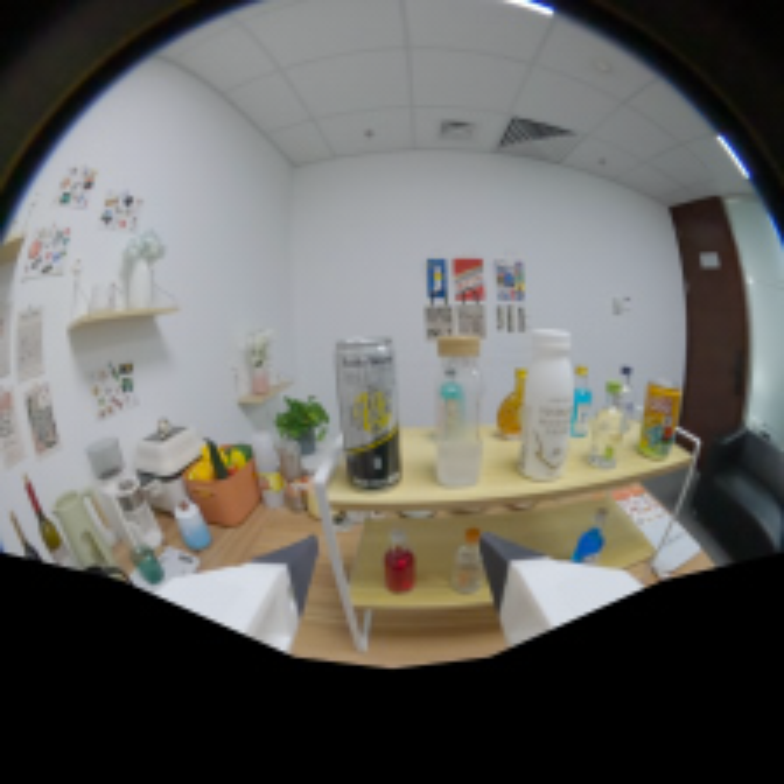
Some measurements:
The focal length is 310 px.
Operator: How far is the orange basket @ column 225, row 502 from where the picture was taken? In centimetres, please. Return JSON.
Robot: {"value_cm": 65.5}
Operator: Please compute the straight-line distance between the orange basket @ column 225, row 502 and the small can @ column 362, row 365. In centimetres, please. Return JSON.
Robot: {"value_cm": 63.6}
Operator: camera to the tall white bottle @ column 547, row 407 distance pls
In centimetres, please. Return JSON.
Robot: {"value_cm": 25.7}
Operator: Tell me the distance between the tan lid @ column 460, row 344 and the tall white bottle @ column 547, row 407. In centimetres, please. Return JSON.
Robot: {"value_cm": 10.2}
